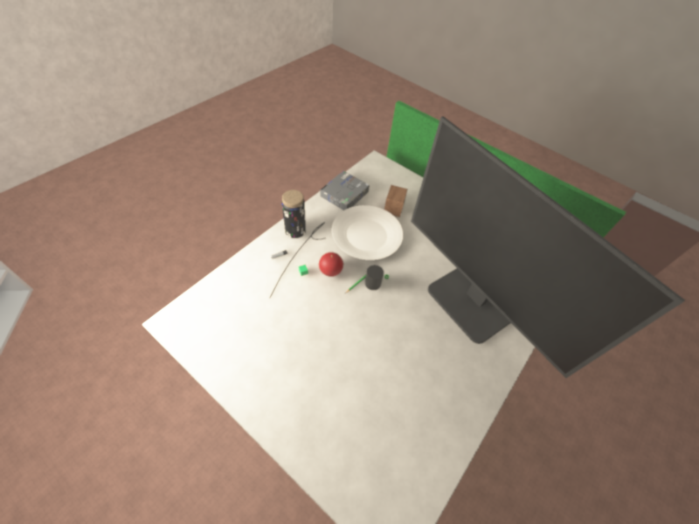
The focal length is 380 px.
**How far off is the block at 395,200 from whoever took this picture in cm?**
123.3

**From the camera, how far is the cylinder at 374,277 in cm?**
105.8

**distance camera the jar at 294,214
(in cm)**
110.3

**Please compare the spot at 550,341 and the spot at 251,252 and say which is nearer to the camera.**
spot at 550,341

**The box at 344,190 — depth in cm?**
129.2

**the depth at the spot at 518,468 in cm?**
167.2

